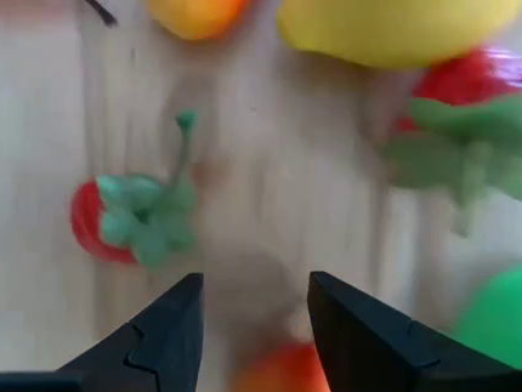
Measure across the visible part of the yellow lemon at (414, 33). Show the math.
Real size ≈ 4.4 cm
Edge pixels: (282, 33), (491, 33)
Size in pixels = 491 − 282 = 209 px
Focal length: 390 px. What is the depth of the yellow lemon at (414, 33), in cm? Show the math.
Distance = focal length × real size ÷ size in pixels = 390 × 4.4 ÷ 209 = 8.2 cm
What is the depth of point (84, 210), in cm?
10.6
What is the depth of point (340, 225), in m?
0.11
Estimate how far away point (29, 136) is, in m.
0.11
